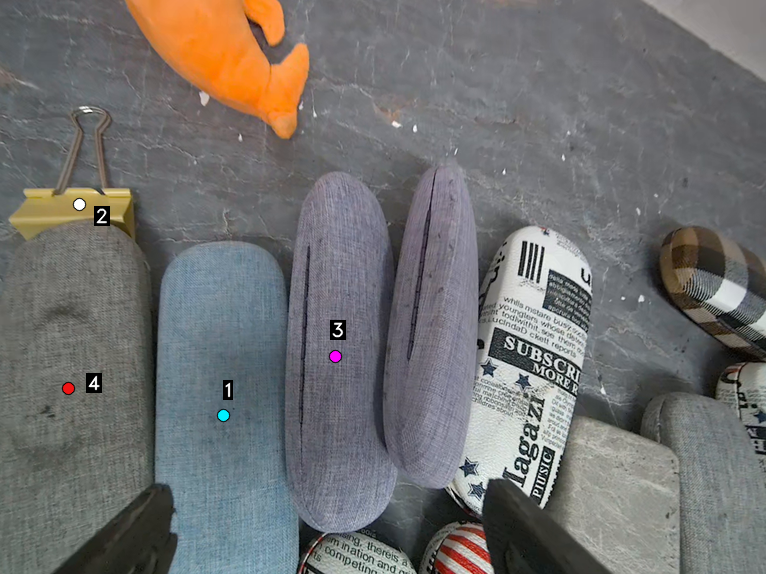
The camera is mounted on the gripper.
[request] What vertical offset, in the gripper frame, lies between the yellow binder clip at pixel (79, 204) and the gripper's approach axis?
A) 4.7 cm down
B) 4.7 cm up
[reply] B
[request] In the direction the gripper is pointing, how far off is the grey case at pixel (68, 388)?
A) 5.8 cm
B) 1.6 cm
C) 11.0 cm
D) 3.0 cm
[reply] A
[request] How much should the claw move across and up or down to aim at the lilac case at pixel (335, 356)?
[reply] 0.2 cm right / 0.1 cm up.
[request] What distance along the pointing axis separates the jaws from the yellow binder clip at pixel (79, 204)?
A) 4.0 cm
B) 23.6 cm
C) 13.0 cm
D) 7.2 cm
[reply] C
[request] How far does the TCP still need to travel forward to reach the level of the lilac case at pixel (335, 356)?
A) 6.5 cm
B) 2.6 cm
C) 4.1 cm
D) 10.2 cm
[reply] A
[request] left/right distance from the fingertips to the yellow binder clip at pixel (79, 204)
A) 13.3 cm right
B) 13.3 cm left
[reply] B
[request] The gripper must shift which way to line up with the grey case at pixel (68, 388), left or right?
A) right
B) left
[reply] B
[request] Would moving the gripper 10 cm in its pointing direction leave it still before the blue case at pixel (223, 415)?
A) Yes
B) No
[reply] B
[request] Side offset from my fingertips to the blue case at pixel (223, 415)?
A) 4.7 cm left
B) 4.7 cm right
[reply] A
